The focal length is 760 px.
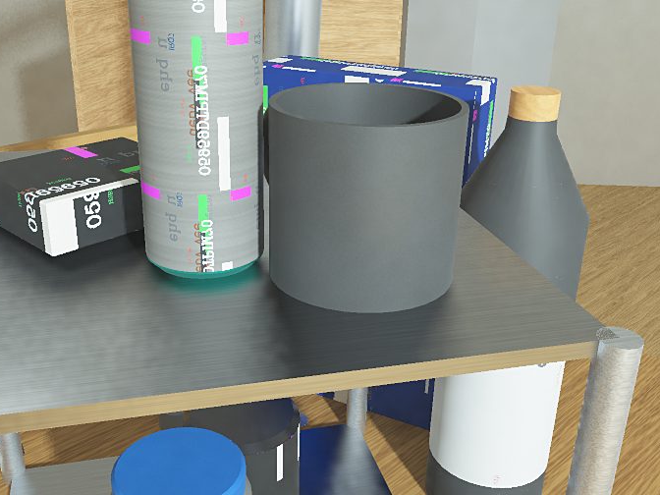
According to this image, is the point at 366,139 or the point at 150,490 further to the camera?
the point at 150,490

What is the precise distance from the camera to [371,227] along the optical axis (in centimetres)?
28.8

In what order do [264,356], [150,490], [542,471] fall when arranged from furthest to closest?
1. [542,471]
2. [150,490]
3. [264,356]

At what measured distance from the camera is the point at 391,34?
5.927 feet

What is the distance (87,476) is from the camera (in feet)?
1.910

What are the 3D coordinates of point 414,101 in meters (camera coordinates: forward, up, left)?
(0.340, 0.065, -0.038)

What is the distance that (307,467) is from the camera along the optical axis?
1.969 ft

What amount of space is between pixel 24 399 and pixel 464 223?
0.774 ft

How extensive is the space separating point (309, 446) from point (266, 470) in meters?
0.169

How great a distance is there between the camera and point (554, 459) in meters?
0.631

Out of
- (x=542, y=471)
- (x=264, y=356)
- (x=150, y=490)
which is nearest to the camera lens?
(x=264, y=356)

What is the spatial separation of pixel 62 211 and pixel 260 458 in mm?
199

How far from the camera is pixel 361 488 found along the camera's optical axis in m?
0.580

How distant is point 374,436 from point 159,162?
1.350 feet

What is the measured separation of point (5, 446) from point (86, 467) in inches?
2.50

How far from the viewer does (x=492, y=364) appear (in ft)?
0.915

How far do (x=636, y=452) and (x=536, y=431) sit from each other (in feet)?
0.560

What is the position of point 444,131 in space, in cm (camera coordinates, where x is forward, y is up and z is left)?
(28.4, 4.3, -4.3)

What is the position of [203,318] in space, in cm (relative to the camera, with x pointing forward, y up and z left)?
(29.4, -2.8, 4.9)

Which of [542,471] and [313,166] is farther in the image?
[542,471]

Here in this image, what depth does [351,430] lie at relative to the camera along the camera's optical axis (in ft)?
2.119

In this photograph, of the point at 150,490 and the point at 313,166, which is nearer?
the point at 313,166

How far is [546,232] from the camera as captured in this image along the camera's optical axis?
0.463 meters
